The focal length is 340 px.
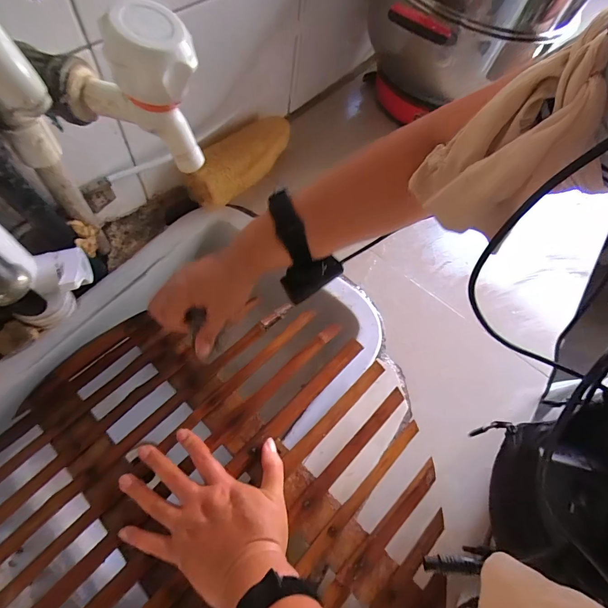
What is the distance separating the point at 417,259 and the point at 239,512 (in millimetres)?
429

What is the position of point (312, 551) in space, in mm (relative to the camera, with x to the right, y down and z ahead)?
(8, 235, 323)

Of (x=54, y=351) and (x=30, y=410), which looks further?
(x=54, y=351)

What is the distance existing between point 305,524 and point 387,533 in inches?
3.18

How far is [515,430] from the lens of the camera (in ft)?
1.147

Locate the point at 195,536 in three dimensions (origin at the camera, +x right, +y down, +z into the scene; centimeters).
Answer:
(-9.5, 20.4, 29.8)

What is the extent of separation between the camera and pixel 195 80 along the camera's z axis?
0.639 meters

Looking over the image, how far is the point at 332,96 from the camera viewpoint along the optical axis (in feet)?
2.354

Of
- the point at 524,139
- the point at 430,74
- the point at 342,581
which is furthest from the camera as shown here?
the point at 430,74

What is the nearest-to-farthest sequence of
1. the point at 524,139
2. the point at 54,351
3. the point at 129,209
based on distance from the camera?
the point at 524,139, the point at 54,351, the point at 129,209

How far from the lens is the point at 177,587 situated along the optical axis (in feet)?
1.004

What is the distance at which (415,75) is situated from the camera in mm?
647

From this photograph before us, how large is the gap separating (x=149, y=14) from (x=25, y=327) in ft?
1.259

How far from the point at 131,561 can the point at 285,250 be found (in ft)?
1.081

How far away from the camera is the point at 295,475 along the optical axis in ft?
1.162

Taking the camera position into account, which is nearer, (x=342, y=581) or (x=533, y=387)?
(x=342, y=581)

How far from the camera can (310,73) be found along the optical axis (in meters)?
0.719

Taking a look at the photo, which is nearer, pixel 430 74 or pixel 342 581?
pixel 342 581

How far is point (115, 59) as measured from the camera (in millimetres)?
158

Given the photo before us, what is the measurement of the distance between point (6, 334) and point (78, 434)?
0.474ft

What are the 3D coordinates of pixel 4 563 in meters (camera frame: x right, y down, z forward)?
(-0.287, 0.248, 0.325)

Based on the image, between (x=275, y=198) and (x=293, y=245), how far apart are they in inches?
1.94

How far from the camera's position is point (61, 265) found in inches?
14.30
